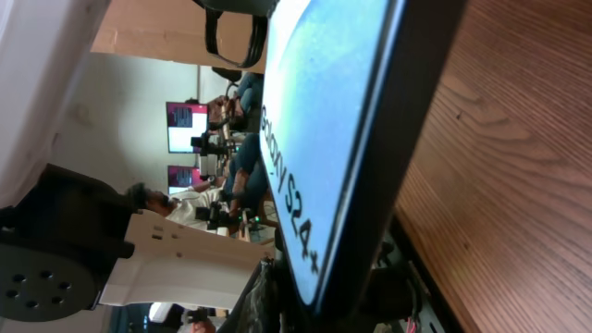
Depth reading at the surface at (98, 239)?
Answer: From where the picture was taken, the surface at (98, 239) is about 8.6in away.
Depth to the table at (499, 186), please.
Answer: The distance from the camera to the table at (499, 186) comes out to 11.7in.
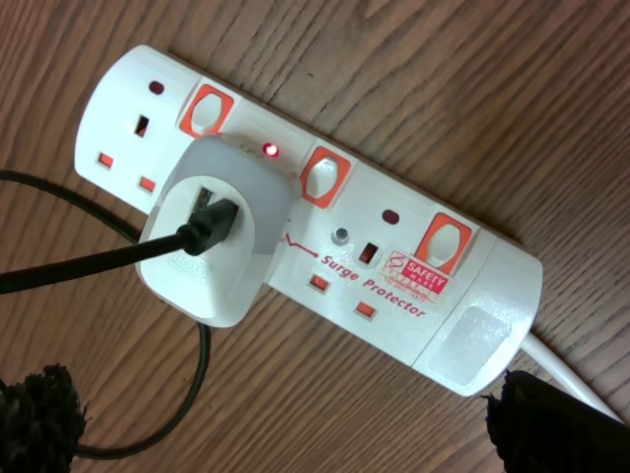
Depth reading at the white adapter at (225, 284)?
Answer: From where the picture was taken, the white adapter at (225, 284) is about 5.9in away.
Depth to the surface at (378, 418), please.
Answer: The distance from the camera to the surface at (378, 418) comes out to 8.8in.
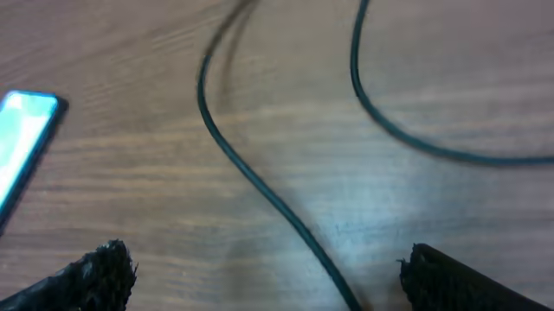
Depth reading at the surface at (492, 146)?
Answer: From where the picture was taken, the surface at (492, 146) is about 5.4in away.
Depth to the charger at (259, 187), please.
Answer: The distance from the camera to the charger at (259, 187) comes out to 6.3in.
